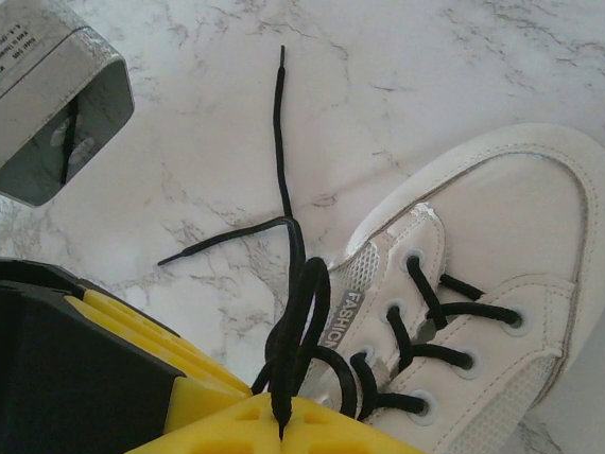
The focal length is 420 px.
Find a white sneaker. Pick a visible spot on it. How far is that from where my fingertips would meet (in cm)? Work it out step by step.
Where the fingertips would meet: pixel (281, 419), depth ~ 9.3 cm
White sneaker: pixel (511, 214), depth ~ 17.4 cm
Forward = object depth - fingertip depth = 17.4 - 9.3 = 8.1 cm
Right of the fingertips ~ 9.7 cm
Down from the fingertips ~ -5.4 cm
Total distance = sqrt(forward**2 + right**2 + down**2) = sqrt(8.1**2 + 9.7**2 + (-5.4)**2) = 13.7 cm
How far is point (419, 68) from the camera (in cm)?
22.2
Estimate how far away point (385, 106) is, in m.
0.22
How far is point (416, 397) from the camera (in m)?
0.14
